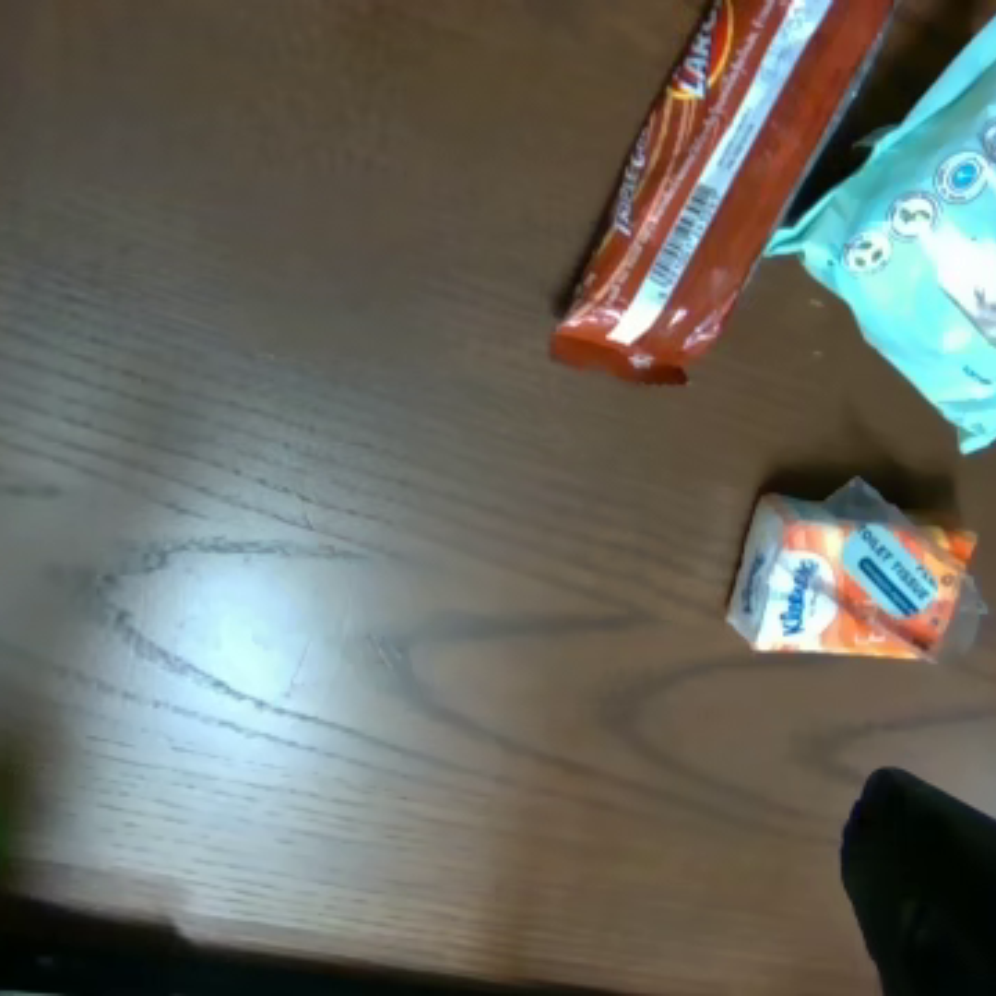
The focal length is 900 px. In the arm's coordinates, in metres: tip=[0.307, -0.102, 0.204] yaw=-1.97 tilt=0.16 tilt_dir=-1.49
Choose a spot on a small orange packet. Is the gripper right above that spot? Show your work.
Small orange packet: at (853, 585)
Going straight down, the gripper lands at: (316, 360)
Error right in the image ≈ 0.183 m
Error up in the image ≈ -0.076 m
Image right, in the arm's axes = (cos(yaw), sin(yaw)) = (cos(-1.97), sin(-1.97)) = (-0.389, -0.921)
Image up, in the arm's axes = (-sin(yaw), cos(yaw)) = (0.921, -0.389)
Move = error right × image right + error up × image up = 0.183 × (-0.389, -0.921) + (-0.076) × (0.921, -0.389) = (-0.141, -0.139) m
Goal = tip + move = (0.307, -0.102) + (-0.141, -0.139) = (0.166, -0.241) m
Length of the move = √((-0.141)² + (-0.139)²) = 0.198 m
Lined up (within 0.02 m)? 0.198 ≥ 0.02, so no
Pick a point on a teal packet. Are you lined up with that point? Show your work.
Teal packet: at (994, 314)
Going straight down, the gripper lands at: (316, 360)
Error right in the image ≈ 0.202 m
Error up in the image ≈ 0.021 m
Image right, in the arm's axes = (cos(yaw), sin(yaw)) = (cos(-1.97), sin(-1.97)) = (-0.389, -0.921)
Image up, in the arm's axes = (-sin(yaw), cos(yaw)) = (0.921, -0.389)
Move = error right × image right + error up × image up = 0.202 × (-0.389, -0.921) + 0.021 × (0.921, -0.389) = (-0.059, -0.194) m
Goal = tip + move = (0.307, -0.102) + (-0.059, -0.194) = (0.248, -0.296) m
Length of the move = √((-0.059)² + (-0.194)²) = 0.203 m
Lined up (within 0.02 m)? 0.203 ≥ 0.02, so no
